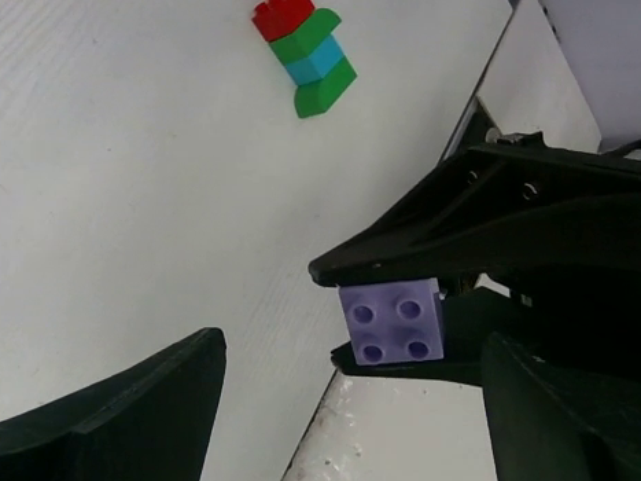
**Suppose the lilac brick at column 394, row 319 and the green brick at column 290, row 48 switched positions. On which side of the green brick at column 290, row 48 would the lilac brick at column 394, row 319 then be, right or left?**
left

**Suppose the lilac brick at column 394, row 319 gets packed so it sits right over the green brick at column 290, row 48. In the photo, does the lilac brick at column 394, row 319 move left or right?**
left

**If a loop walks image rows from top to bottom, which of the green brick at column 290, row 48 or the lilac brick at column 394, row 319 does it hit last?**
the lilac brick

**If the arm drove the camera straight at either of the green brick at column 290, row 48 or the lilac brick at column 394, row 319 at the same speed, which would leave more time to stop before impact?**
the green brick

